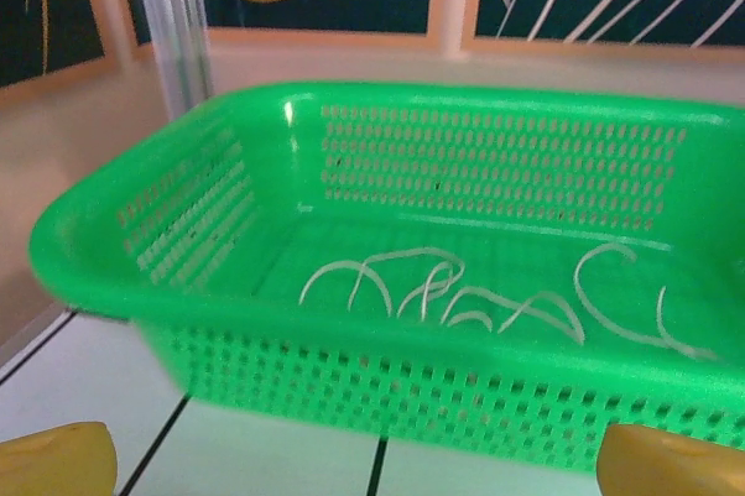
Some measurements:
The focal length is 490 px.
**Question:** How far is the green basket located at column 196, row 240 displaced sideways from the gripper fingers? (in cm)
**Answer:** Left by 9.0 cm.

**Question:** how far do the fingers have to go forward to get to the green basket
(in cm)
**Answer:** 19.4 cm.

